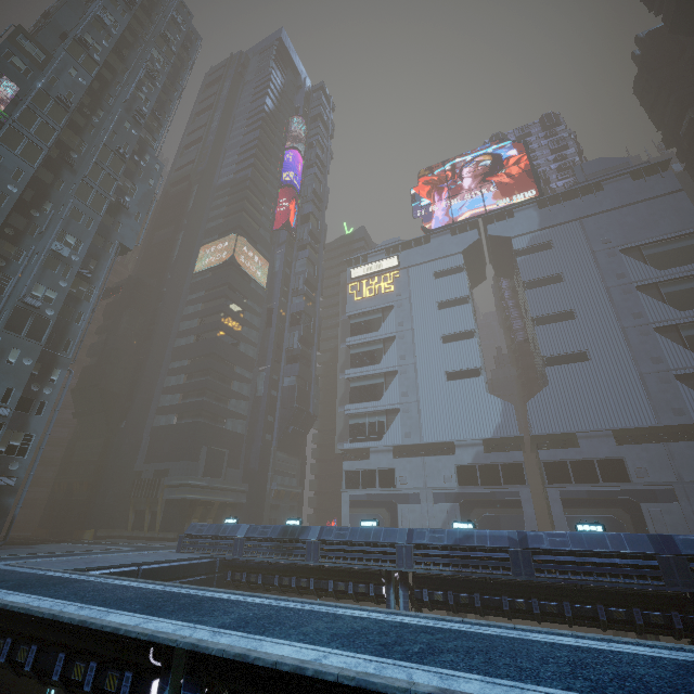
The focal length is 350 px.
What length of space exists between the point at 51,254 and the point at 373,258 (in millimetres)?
47223

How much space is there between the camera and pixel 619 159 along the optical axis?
5500 cm

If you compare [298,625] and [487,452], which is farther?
[487,452]

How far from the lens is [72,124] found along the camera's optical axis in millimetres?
36500

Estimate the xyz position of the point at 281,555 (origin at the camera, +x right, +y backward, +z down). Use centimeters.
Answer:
(-432, -2284, 1374)

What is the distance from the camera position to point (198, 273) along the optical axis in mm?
58125

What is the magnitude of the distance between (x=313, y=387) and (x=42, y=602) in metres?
47.8

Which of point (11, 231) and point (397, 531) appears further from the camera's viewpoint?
point (11, 231)

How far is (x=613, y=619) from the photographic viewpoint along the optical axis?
51.3 ft

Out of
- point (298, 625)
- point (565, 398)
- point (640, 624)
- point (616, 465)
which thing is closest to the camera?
point (298, 625)

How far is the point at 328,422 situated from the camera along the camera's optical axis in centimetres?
7150

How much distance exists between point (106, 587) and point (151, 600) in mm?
3437

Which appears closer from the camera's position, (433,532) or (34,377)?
(433,532)

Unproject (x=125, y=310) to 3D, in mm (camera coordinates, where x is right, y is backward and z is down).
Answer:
(-33071, -51750, -5418)

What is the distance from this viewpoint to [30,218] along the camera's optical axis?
3153cm

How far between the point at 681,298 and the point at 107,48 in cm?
7380

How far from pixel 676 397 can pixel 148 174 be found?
220ft

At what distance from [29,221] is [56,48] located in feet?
73.8

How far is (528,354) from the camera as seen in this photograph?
72.9m

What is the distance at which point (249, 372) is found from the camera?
178ft

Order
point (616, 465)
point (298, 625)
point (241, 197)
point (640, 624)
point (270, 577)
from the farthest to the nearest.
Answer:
1. point (241, 197)
2. point (616, 465)
3. point (270, 577)
4. point (640, 624)
5. point (298, 625)

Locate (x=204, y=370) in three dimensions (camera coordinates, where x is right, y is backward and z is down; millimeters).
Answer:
(-19622, -47750, 3208)

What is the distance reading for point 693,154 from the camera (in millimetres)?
49688
